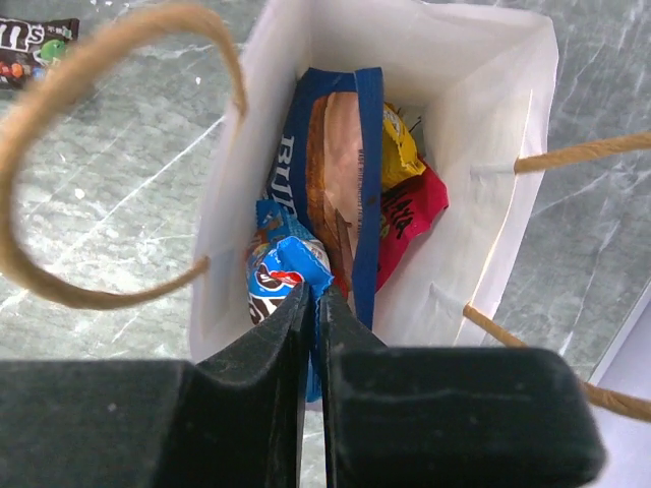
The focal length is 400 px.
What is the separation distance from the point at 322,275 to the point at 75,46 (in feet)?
0.911

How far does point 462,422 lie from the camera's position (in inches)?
1.23

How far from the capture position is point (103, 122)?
0.311 m

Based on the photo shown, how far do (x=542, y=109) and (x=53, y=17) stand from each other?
347 mm

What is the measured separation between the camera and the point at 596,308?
1.218ft

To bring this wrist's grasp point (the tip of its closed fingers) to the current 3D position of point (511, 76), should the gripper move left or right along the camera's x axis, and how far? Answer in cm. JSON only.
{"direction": "right", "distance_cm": 7.1}

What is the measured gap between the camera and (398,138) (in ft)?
0.762

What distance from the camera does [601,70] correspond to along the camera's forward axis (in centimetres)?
33.8

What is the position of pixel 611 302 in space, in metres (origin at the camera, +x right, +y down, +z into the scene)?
(0.262, 0.058, 0.372)

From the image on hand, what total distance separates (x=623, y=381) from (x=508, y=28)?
40.0cm

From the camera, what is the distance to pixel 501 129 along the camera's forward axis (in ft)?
0.517

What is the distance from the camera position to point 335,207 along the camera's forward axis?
0.618 ft

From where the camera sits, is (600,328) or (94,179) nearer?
(94,179)

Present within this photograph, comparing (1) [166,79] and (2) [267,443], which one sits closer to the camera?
(2) [267,443]

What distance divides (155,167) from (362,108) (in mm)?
209

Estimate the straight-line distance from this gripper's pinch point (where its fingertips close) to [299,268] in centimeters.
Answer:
1.2

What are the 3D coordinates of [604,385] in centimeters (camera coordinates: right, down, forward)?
(26.8, 14.3, 39.0)

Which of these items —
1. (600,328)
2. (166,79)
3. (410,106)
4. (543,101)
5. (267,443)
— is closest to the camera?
(267,443)

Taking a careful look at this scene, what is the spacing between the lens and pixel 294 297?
0.124 m

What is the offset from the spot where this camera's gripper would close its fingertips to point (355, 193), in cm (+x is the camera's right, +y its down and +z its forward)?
(1.3, -3.9, 3.5)

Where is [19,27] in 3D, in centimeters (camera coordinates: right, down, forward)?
(-21.9, -14.9, 27.7)

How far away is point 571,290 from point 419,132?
0.221 m

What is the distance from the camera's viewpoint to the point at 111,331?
336 mm

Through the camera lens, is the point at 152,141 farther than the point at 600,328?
No

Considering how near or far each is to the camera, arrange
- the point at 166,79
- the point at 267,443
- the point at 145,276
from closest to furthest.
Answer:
1. the point at 267,443
2. the point at 166,79
3. the point at 145,276

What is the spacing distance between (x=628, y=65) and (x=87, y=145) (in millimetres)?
454

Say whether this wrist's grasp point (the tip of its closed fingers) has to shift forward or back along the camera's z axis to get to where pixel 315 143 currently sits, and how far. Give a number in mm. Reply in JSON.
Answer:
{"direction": "forward", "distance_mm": 41}
